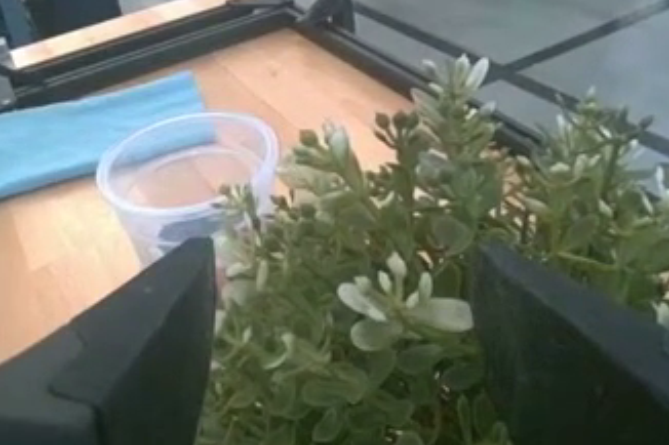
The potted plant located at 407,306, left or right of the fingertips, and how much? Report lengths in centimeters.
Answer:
right 1 cm
